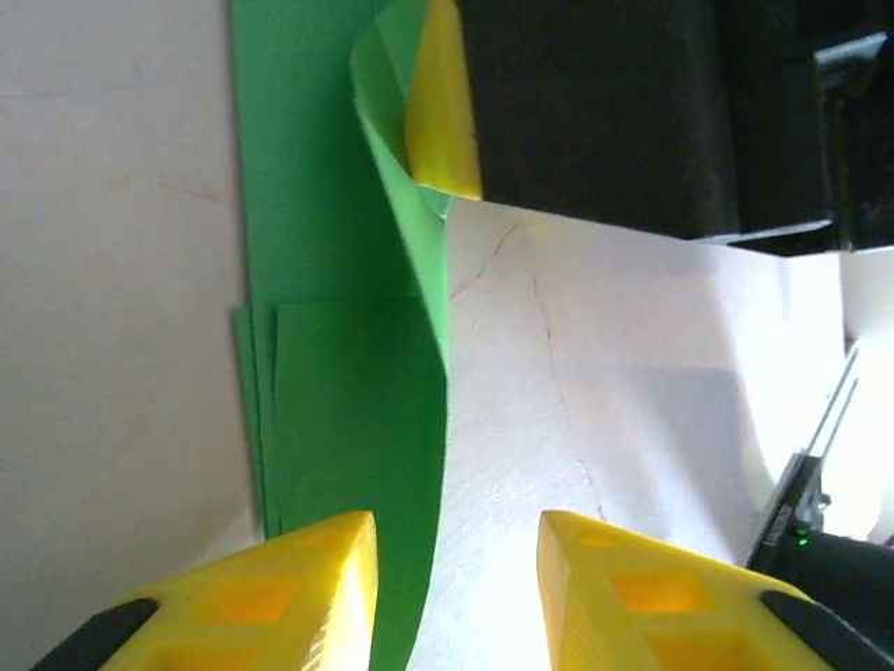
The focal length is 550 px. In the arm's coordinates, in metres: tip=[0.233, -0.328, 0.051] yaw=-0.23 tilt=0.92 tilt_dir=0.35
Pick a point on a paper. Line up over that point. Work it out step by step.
Paper: pixel (342, 420)
Going straight down, the gripper lands at: (344, 502)
Offset right in the picture ≈ 0.000 m
Offset up in the picture ≈ 0.017 m
Picture right, in the arm's axes = (cos(yaw), sin(yaw)) = (cos(-0.23), sin(-0.23)) = (0.974, -0.228)
Picture up, in the arm's axes = (-sin(yaw), cos(yaw)) = (0.228, 0.974)
Move = offset right × picture right + offset up × picture up = 0.000 × (0.974, -0.228) + 0.017 × (0.228, 0.974) = (0.004, 0.017) m
New position = tip + move = (0.233, -0.328) + (0.004, 0.017) = (0.237, -0.311) m
Length of the move = √(0.004² + 0.017²) = 0.017 m
Lined up to begin with (within 0.02 m)? 0.017 < 0.02, so yes
